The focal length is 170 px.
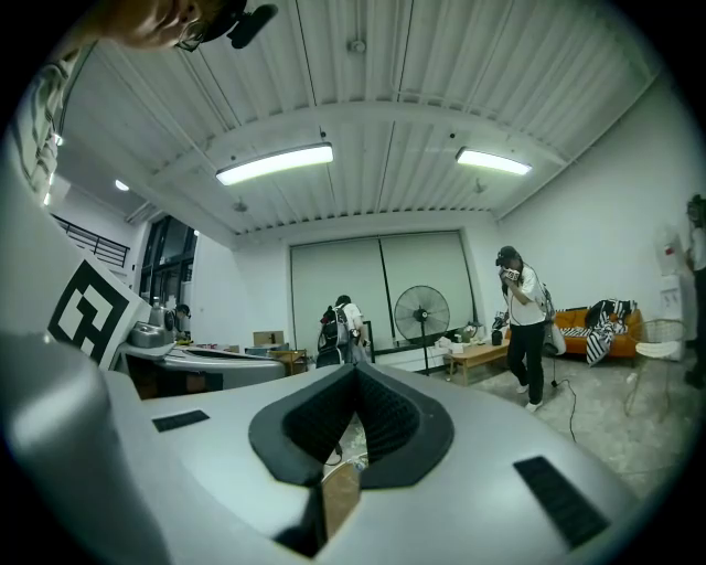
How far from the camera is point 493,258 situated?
2.690 metres

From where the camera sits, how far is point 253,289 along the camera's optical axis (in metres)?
2.661

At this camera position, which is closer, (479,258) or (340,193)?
(340,193)

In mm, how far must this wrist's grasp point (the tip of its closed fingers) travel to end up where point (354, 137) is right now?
1944

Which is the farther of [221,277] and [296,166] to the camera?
[221,277]

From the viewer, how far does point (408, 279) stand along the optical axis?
111.33 inches

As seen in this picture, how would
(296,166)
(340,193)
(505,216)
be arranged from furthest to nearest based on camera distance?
(505,216)
(340,193)
(296,166)

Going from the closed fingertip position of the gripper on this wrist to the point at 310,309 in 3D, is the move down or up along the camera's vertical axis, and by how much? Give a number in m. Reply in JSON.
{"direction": "down", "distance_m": 0.422}

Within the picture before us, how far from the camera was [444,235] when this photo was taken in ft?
9.833

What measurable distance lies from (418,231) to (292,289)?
2504mm

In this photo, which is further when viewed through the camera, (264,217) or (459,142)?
(264,217)

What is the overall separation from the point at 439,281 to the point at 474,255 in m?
0.872

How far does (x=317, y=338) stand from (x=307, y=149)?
100.27 inches

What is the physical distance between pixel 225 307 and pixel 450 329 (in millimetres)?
4098

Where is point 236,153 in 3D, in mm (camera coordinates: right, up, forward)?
(-1209, 1299, 1238)

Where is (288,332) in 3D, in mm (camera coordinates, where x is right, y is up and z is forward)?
(-1081, -829, 2530)

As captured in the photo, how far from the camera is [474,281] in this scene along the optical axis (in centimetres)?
272.7

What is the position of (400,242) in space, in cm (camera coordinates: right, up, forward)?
(83.5, 72.0, 296.2)

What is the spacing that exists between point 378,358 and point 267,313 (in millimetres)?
1962

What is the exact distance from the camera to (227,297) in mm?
2639

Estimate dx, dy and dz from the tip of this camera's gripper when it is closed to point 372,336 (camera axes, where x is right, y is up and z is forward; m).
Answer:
(0.265, -0.782, 2.370)

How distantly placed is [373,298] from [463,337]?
1.674 metres

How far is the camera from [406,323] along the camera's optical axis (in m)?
2.034

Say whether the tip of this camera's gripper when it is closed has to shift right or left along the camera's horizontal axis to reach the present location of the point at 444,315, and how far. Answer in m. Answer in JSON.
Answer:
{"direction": "right", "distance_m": 1.178}

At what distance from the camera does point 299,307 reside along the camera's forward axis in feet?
9.027

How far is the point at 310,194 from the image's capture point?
2127 millimetres

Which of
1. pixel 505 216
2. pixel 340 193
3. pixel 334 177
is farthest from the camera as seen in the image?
pixel 505 216
